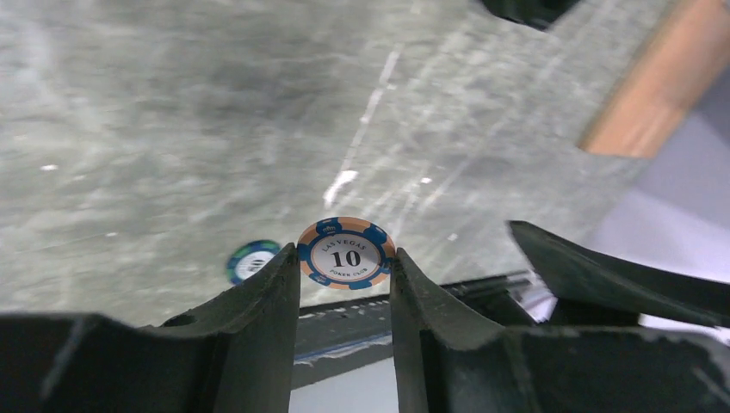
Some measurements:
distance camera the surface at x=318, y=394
~432 millimetres.
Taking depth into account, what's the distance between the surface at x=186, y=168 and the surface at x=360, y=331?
~271 millimetres.
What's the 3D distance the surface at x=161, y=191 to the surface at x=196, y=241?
~41 millimetres.
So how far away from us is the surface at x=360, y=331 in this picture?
~395 millimetres.
